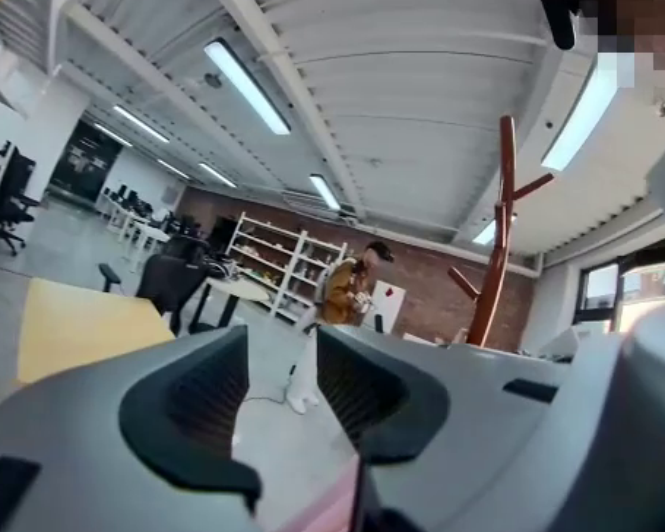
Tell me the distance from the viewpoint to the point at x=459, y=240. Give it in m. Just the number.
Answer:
4.437
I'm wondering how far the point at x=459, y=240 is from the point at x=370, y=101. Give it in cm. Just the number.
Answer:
360.7
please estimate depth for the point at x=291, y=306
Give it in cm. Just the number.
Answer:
500.5
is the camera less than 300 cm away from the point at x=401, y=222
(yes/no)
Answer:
No
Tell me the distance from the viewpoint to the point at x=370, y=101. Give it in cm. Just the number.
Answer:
180.0
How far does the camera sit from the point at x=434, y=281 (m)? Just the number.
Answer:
4.667
